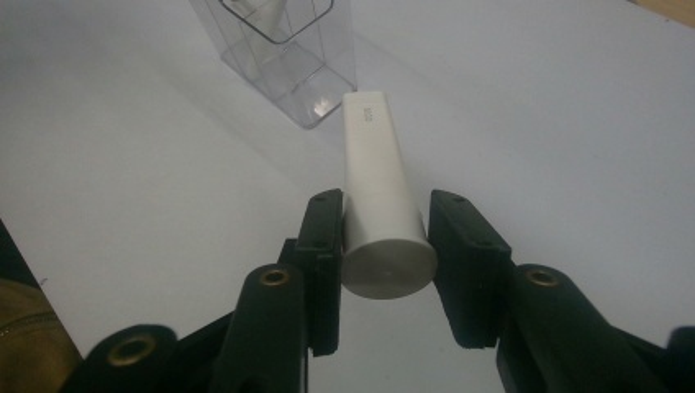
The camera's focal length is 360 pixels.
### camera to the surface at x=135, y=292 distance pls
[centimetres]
Roughly 24.0 cm from the viewpoint.

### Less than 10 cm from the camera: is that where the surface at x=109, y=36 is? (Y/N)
N

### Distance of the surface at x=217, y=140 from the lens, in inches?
Close to 11.4 in.

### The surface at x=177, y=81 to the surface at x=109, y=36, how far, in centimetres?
It comes to 10.6 cm.

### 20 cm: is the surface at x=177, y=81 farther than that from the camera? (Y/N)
Y

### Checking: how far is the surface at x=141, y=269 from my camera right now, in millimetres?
I'd estimate 247 mm.

